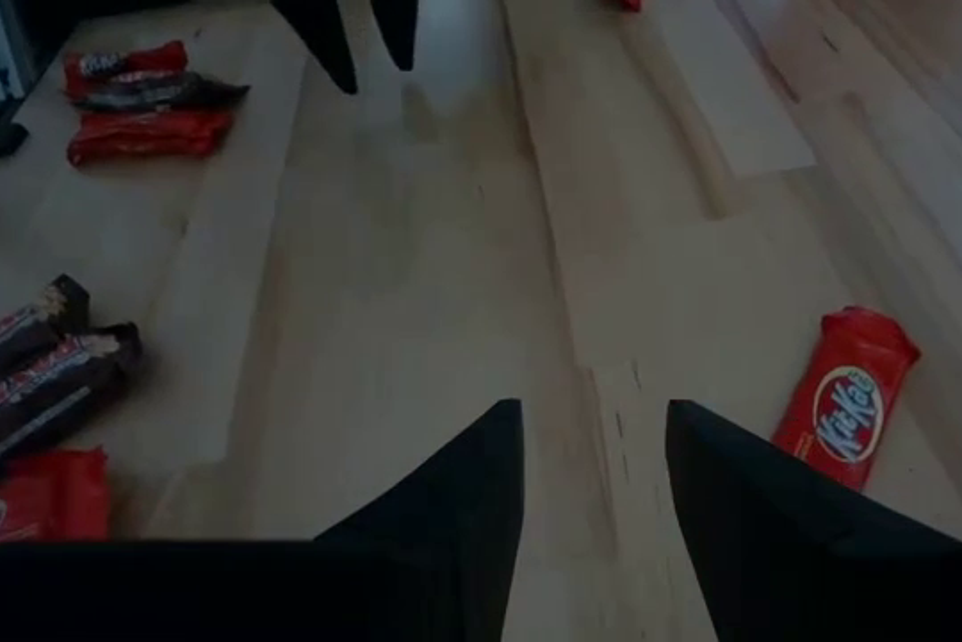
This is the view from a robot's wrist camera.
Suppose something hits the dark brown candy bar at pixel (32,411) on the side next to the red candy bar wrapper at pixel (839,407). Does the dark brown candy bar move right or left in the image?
Left.

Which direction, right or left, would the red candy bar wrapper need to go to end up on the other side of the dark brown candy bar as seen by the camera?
Left.

